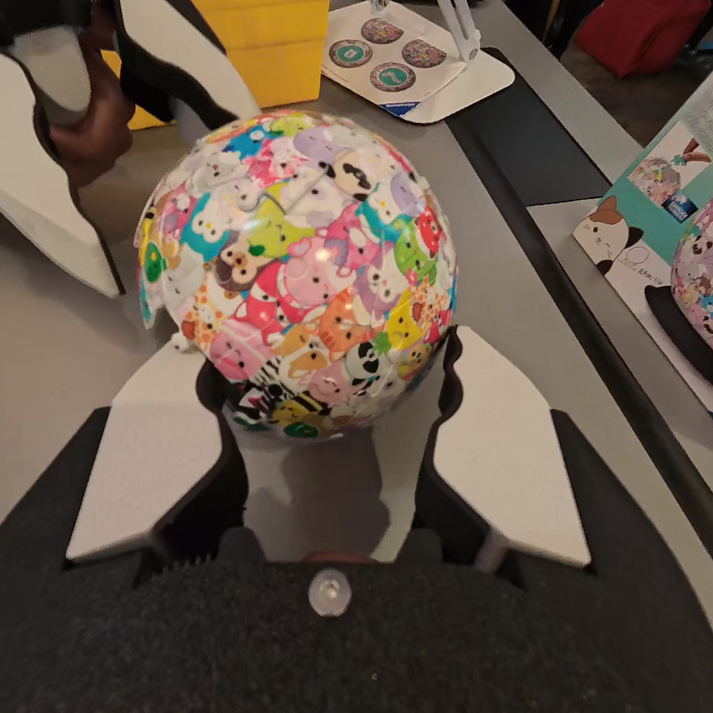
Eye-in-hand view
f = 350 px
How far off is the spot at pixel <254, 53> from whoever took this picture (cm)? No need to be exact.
28
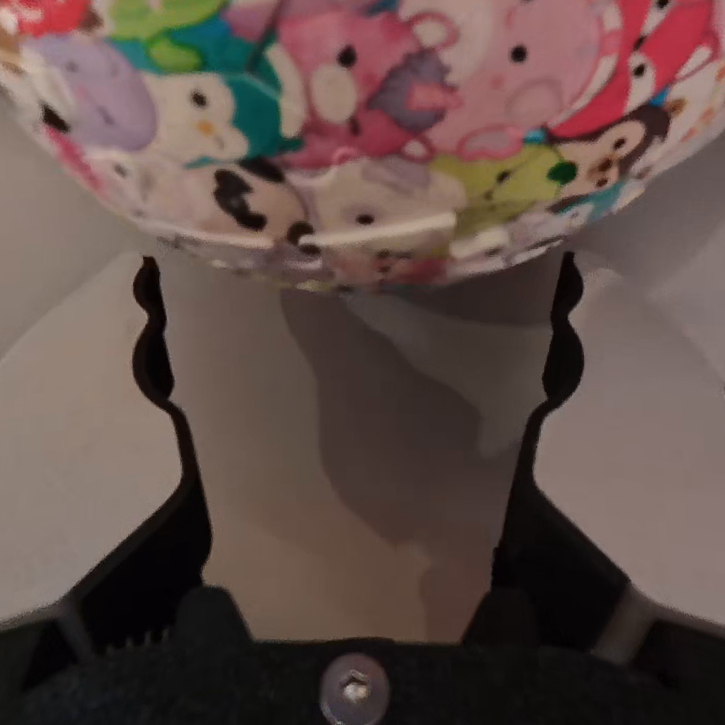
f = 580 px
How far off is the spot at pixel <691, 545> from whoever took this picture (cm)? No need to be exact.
7
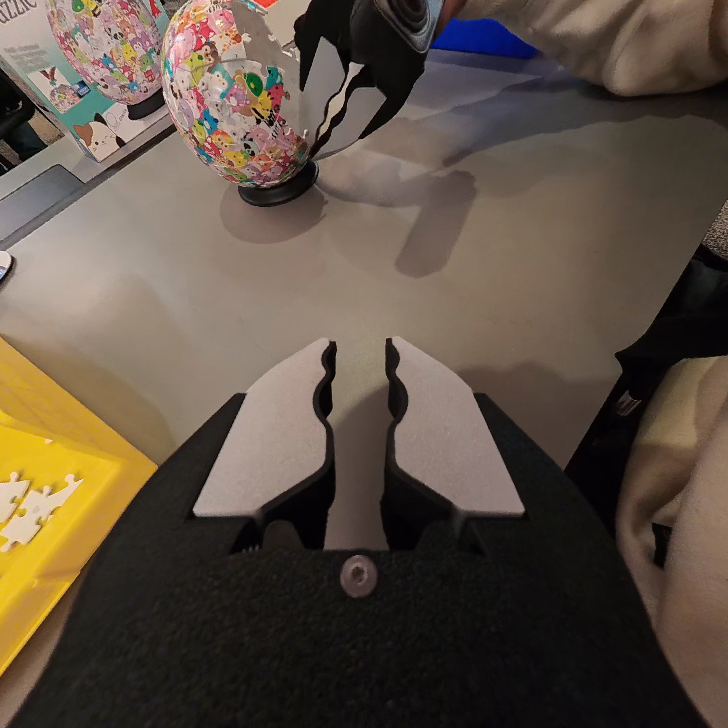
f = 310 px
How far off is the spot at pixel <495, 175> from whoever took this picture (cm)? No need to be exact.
29
